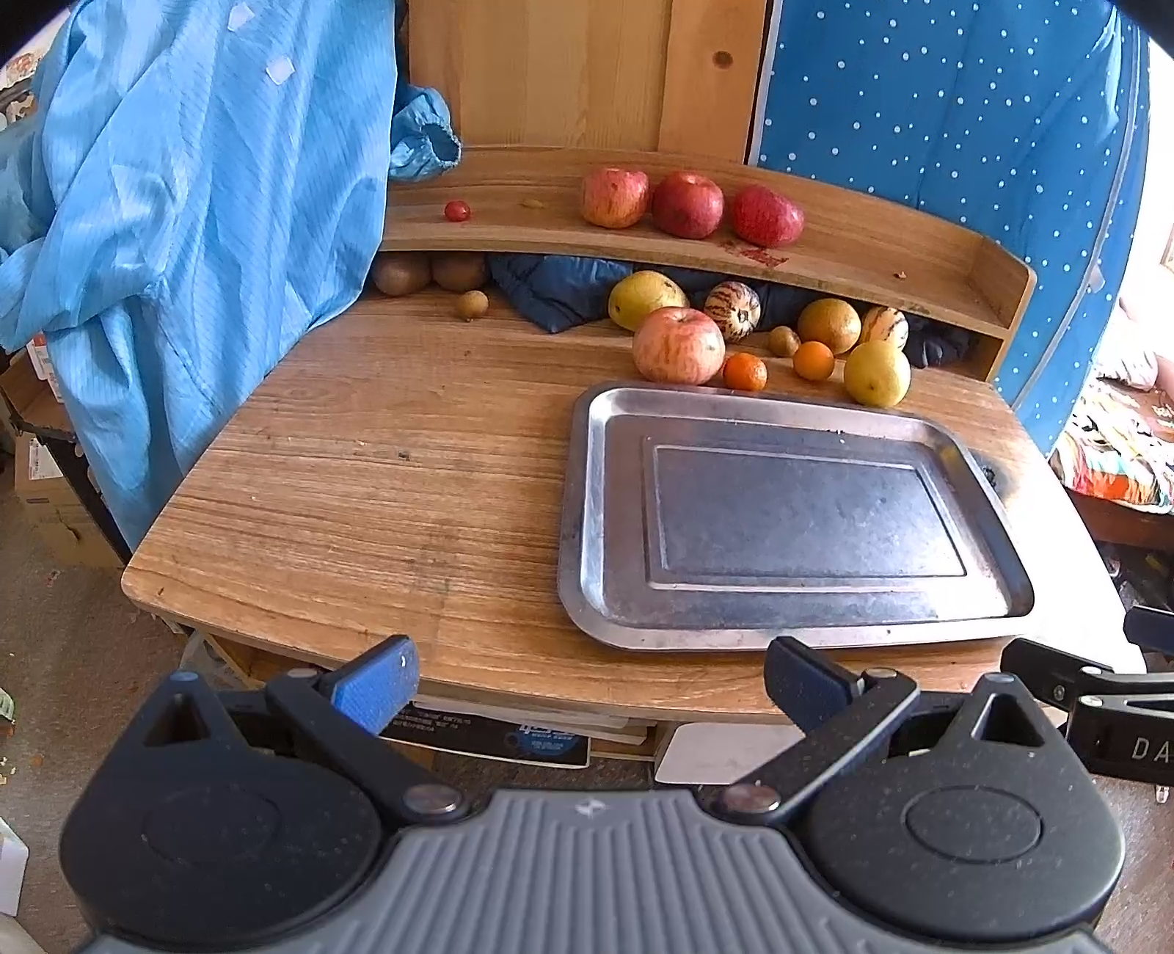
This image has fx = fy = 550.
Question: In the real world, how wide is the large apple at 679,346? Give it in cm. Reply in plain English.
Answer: About 6.6cm, judging by the image.

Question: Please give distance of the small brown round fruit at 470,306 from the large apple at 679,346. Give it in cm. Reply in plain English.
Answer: Around 19.8cm, point to point.

